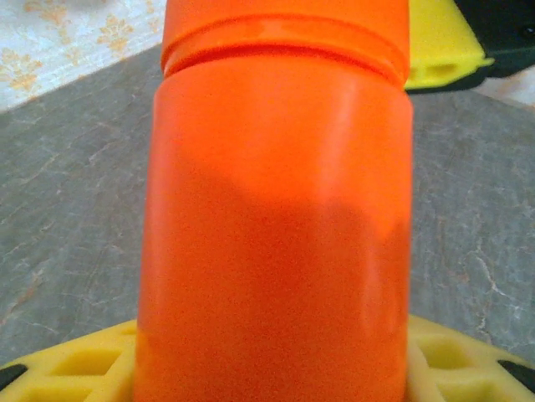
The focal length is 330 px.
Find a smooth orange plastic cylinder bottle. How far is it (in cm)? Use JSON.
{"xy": [276, 263], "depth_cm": 5.1}
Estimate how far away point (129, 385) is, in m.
0.061
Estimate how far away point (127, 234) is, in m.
0.308
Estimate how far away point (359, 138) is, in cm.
5.3
